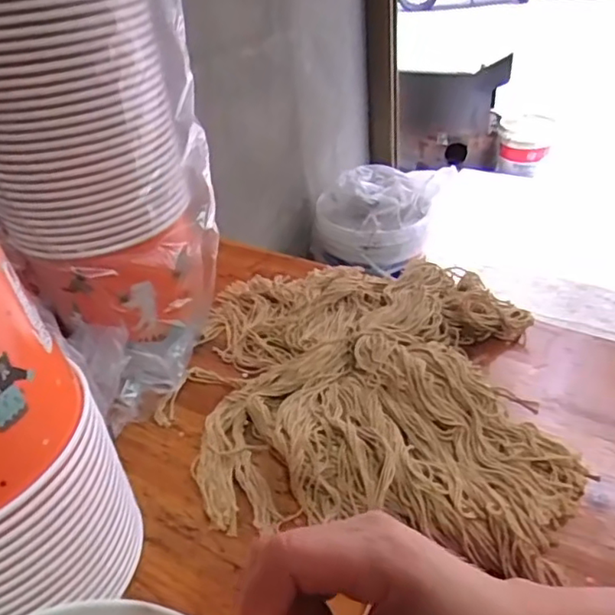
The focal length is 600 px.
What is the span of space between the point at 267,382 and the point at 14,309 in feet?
0.82

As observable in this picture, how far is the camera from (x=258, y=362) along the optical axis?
57.3 centimetres

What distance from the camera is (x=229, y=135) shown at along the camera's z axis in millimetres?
1441

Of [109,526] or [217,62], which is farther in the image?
[217,62]

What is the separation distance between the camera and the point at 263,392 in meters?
0.51

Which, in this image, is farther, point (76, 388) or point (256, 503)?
point (256, 503)

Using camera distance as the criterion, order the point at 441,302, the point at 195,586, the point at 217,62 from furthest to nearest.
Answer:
1. the point at 217,62
2. the point at 441,302
3. the point at 195,586

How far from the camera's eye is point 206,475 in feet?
1.52

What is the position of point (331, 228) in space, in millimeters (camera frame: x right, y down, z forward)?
(61, -200, 1513)

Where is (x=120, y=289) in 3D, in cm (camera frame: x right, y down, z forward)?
(-17.1, -1.6, 55.1)

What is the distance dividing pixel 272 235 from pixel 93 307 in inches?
46.98

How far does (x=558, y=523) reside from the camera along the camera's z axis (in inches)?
15.89

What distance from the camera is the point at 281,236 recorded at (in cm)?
172.6

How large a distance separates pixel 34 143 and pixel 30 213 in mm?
60

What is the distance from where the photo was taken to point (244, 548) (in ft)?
1.37

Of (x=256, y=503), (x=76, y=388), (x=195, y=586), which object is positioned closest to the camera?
(x=76, y=388)

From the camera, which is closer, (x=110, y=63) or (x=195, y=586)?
(x=195, y=586)

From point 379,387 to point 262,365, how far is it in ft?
0.47

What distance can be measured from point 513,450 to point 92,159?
15.56 inches

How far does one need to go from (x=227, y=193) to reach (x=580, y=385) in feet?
4.02

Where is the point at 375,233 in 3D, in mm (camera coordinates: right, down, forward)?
(163, -175, 1419)

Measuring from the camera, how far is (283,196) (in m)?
1.57

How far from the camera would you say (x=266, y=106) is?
4.626 ft
